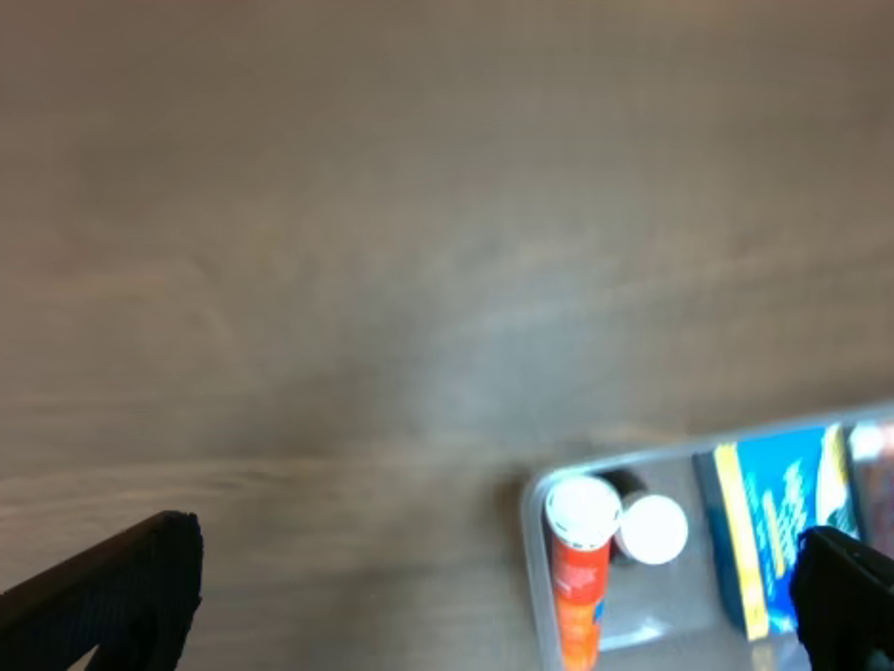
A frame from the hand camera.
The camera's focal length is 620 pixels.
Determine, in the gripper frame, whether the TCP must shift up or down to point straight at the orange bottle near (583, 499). Go down.
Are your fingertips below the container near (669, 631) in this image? No.
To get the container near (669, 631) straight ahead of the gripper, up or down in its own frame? Shift down.
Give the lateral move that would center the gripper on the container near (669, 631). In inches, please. Roughly 4.3 inches right.
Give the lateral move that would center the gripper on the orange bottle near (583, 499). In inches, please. Roughly 1.6 inches right.
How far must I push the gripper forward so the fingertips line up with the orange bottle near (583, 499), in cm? 14.6 centimeters in the pointing direction.
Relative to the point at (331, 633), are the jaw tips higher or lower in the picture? The jaw tips are higher in the picture.
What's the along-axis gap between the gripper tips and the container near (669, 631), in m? 0.192 meters along the approach axis.
